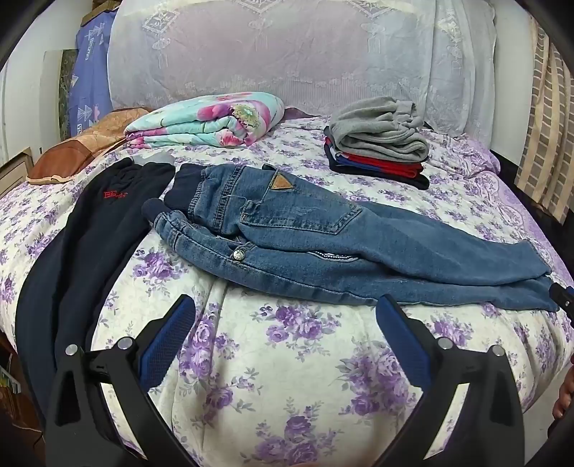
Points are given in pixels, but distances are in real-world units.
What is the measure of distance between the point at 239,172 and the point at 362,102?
392 mm

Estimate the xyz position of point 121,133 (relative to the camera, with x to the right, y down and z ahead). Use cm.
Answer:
(-54.0, -34.1, 52.5)

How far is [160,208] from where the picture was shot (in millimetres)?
204

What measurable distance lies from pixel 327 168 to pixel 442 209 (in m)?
0.268

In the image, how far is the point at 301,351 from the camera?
5.86 inches

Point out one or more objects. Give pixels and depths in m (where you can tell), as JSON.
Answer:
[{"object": "folded floral blanket", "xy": [207, 119], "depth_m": 0.474}, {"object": "brown cushion", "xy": [71, 151]}]

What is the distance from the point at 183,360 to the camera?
129mm

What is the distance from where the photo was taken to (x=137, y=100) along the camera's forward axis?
71.0 centimetres

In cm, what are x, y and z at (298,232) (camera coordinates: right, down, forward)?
(1.3, -0.3, 20.7)

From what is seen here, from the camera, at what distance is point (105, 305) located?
0.134 meters

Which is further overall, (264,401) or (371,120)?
(371,120)

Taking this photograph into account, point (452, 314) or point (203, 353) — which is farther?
point (452, 314)

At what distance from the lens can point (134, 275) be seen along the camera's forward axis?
0.165 meters

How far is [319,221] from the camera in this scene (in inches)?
8.39

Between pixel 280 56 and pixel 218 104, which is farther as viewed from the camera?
pixel 280 56

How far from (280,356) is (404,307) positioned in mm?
122

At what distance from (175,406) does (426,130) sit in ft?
3.303

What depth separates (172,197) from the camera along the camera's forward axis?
0.216m
